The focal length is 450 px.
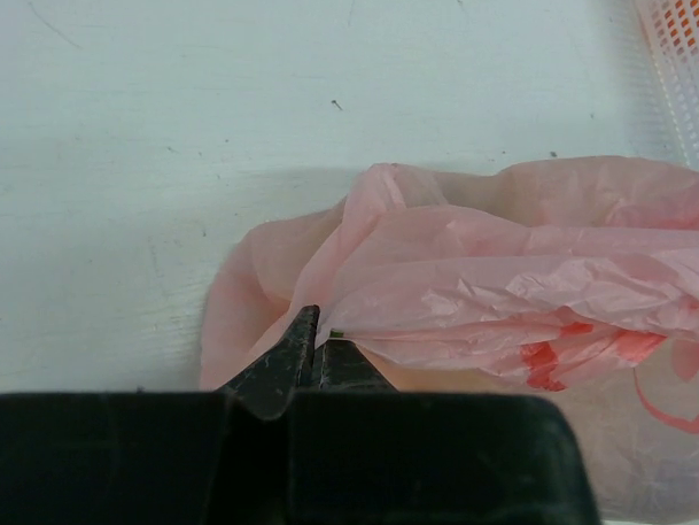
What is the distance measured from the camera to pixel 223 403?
4.1cm

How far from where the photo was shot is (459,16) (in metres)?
0.407

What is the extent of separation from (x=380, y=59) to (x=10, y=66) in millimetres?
254

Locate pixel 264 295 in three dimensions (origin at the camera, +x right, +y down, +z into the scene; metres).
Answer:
(-0.053, 0.021, 0.281)

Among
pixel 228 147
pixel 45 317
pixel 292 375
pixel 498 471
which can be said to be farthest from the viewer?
pixel 228 147

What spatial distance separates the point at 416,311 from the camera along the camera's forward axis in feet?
0.442

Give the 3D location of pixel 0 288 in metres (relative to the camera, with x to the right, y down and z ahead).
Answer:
(-0.192, 0.015, 0.240)

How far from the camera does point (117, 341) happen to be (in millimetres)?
254

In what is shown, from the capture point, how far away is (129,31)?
29.8 centimetres

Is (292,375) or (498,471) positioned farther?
(292,375)

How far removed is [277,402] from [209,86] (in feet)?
0.944

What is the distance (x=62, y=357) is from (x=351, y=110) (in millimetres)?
254

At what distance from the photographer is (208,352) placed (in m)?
0.266

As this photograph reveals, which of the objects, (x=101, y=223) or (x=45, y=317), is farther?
(x=101, y=223)

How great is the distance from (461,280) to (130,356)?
0.205 meters

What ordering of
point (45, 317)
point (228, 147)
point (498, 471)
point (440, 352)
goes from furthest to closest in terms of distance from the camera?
point (228, 147) > point (45, 317) > point (440, 352) > point (498, 471)

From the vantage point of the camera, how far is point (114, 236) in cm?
26.7

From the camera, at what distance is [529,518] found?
0.096 feet

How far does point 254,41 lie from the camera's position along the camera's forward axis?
0.329m

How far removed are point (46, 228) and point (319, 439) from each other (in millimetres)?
284

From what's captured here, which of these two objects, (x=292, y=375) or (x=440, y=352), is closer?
(x=292, y=375)

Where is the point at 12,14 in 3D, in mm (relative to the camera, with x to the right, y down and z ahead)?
(-209, -154, 275)

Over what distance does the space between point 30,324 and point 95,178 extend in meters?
0.092
